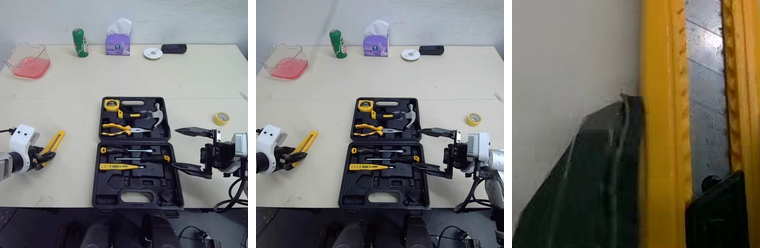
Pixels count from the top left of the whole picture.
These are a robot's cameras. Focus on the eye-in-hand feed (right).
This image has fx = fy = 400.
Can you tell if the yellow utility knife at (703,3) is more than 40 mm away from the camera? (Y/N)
Y.

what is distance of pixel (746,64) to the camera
91 mm.

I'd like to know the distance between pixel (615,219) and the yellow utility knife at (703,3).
Approximately 62 mm.

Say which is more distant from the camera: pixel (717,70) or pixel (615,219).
Probably pixel (717,70).

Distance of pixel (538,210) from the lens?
About 65 mm.

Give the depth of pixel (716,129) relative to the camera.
Approximately 95 mm.

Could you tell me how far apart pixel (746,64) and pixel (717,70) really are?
Around 8 mm, point to point.

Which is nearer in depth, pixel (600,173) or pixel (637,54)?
The closer one is pixel (600,173).

